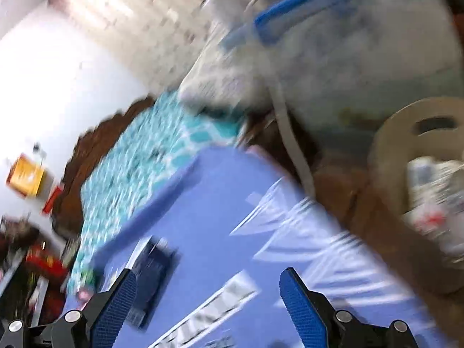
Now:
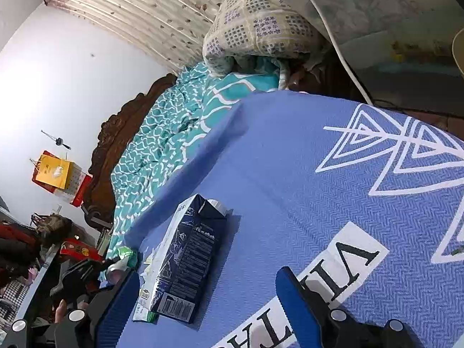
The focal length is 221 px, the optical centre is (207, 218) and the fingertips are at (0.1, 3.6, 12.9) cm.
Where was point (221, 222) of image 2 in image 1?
[167, 259]
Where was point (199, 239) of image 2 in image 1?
[150, 269]
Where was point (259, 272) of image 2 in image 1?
[185, 295]
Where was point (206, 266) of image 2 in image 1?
[154, 289]
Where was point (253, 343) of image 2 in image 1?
[177, 339]
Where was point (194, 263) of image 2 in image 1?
[145, 286]
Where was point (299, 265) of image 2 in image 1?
[207, 295]
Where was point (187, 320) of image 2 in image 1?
[138, 325]
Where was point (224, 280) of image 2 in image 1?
[164, 299]
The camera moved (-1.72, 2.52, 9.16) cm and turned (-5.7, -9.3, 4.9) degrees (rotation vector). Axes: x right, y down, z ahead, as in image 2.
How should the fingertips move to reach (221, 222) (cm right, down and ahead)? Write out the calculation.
Match in image 1: (167, 259)
Lens distortion: small
Without the rotation = (167, 259) rotated by (5.7, 9.3, -4.9) degrees = (206, 238)
Disparity in y = 238 - 222 = 16 px
Pixels from centre = 238 - 218 = 20 px
Depth = (focal length * move down - pixels from centre * move ahead) / disparity = (221 * 2.52 - 20 * 9.16) / 16 = (556.92 - 183.2) / 16 = 373.72 / 16 = 23.4 cm
Right of the camera = (x - centre x) * depth / focal length = (221 - 207) * 23.4 / 221 = 1.5 cm
Down from the camera = (y - centre y) * depth / focal length = (222 - 218) * 23.4 / 221 = 0.4 cm
From the fingertips = (right, down, depth) - fingertips = (1.5, 0.4, 23.4) - (0.1, 3.6, 12.9) = (1.4, -3.2, 10.5) cm
Between the fingers? no
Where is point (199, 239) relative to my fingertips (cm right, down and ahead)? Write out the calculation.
Match in image 1: (150, 269)
Lens distortion: small
Without the rotation = (150, 269) rotated by (5.7, 9.3, -4.9) degrees = (191, 248)
Disparity in y = 248 - 239 = 9 px, too small to triangulate
Estimated depth: about 21.2 cm
Right of the camera = (x - centre x) * depth / focal length = (199 - 207) * 21.2 / 221 = -0.8 cm
Down from the camera = (y - centre y) * depth / focal length = (239 - 218) * 21.2 / 221 = 2.0 cm
From the fingertips = (right, down, depth) - fingertips = (-0.8, 2.0, 21.2) - (0.1, 3.6, 12.9) = (-0.9, -1.6, 8.3) cm
Between the fingers? no
